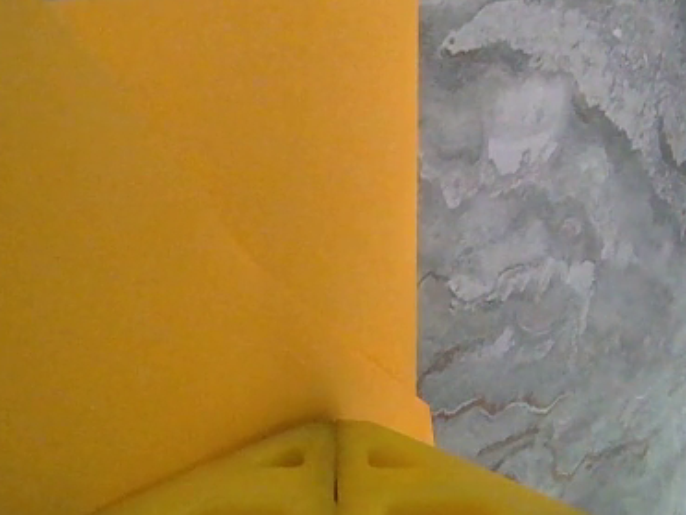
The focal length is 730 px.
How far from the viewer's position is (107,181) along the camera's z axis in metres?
0.06

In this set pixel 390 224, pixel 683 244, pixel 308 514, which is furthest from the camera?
pixel 683 244

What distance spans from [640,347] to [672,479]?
0.08 meters

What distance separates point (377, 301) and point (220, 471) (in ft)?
0.10

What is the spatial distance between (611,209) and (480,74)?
0.06 m

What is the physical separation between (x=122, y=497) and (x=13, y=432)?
14mm

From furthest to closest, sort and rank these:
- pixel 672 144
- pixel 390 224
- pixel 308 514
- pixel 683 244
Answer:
pixel 683 244
pixel 672 144
pixel 390 224
pixel 308 514

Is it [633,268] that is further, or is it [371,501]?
[633,268]

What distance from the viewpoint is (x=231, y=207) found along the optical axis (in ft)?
0.24

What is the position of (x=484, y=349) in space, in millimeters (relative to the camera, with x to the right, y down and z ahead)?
(23, 15, 123)

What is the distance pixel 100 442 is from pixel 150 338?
1.0cm

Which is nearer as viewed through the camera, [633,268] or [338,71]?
[338,71]

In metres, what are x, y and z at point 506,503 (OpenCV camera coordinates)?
(0.015, 0.023, 0.072)

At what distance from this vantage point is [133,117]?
61 millimetres

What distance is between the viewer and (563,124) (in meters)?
0.12

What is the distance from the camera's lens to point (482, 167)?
0.11 metres

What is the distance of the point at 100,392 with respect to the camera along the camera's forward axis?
6.6 centimetres

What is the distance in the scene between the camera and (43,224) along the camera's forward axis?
0.06 meters

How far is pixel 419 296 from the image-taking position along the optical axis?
104 millimetres

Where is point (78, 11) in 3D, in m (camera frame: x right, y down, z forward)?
(-0.022, -0.020, 0.057)

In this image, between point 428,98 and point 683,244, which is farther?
point 683,244

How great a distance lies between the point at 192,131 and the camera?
67 mm

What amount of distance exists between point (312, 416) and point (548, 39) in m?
0.07
